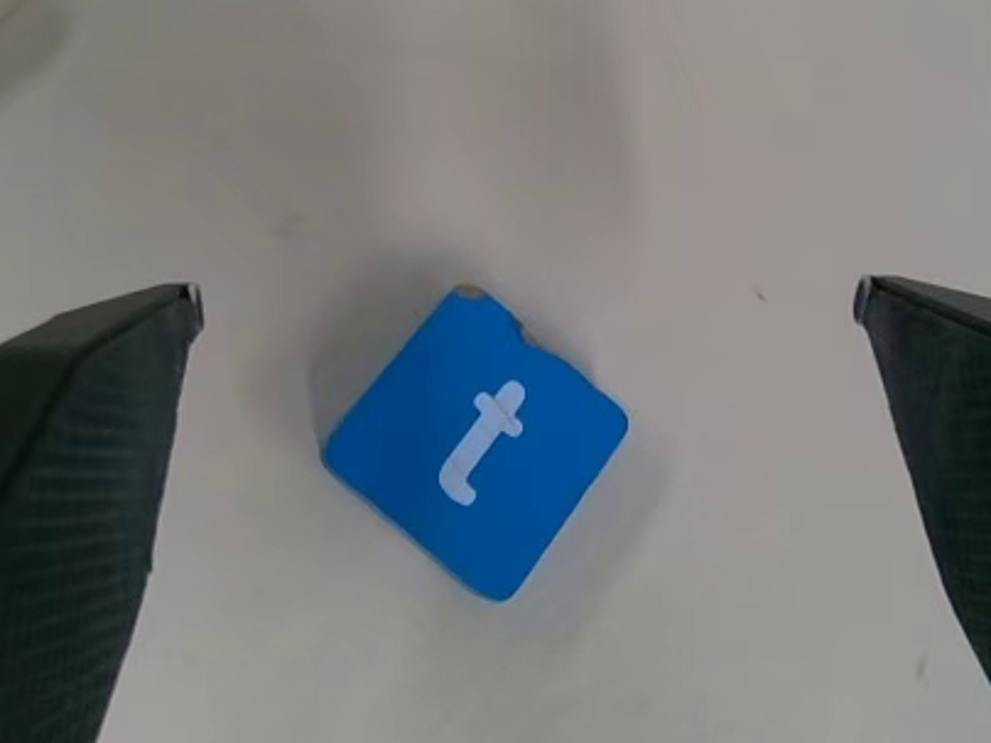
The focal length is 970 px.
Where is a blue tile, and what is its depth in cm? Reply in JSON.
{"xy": [482, 440], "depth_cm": 13.2}
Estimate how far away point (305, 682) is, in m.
0.129
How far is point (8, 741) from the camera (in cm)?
6.2
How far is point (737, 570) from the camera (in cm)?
14.4
